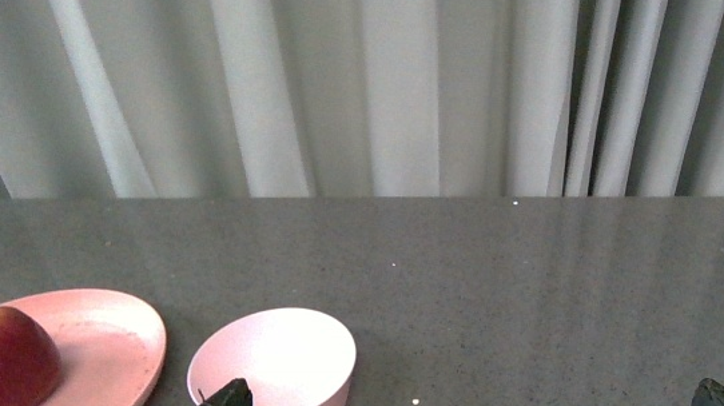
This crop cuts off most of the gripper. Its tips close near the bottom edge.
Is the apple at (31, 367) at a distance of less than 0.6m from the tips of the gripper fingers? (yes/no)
Yes.

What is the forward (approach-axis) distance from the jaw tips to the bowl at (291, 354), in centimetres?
27.6cm forward.

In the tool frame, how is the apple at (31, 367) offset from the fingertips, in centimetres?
Shift 30.5cm left, 18.8cm down and 22.9cm forward.

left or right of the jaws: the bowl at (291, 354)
Hmm, left.

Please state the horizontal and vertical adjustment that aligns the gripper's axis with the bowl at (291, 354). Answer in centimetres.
The gripper should go 12.3cm left and 21.1cm down.

